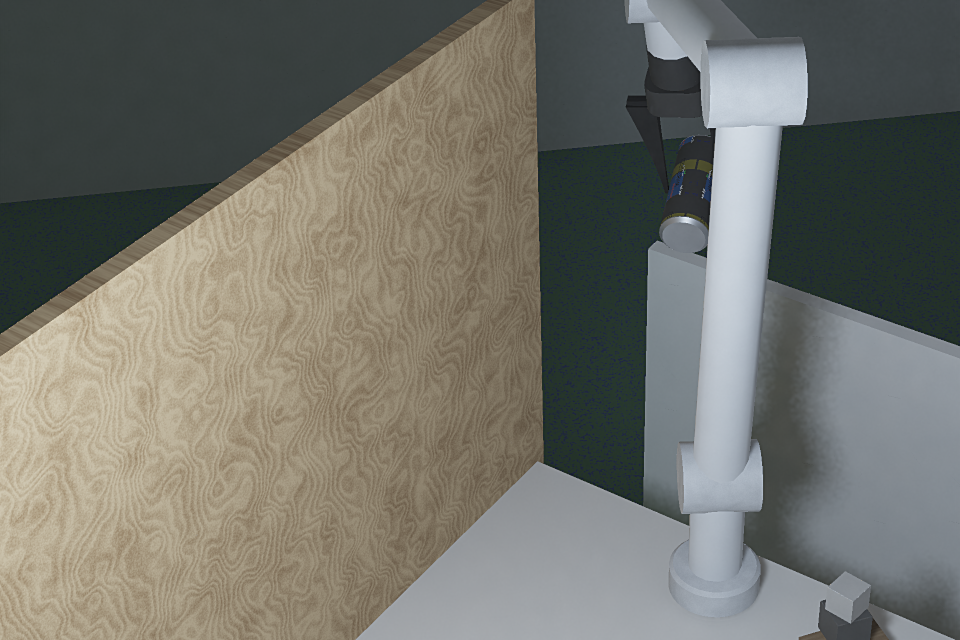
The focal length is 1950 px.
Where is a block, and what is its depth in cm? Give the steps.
Pixel: (848, 597)
Edge pixels: (829, 586), (866, 607)
Size in the image = √((866 − 829)² + (607 − 586)²) = 43 px
True size ≈ 4.3 cm
Distance from the camera = focal length × true size / size in the image = 1950 × 4.3 / 43 = 195.0 cm
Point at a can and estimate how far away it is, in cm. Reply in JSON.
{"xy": [689, 197], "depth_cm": 202.8}
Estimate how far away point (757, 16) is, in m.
4.382
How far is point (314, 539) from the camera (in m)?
1.847
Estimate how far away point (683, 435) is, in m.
2.422
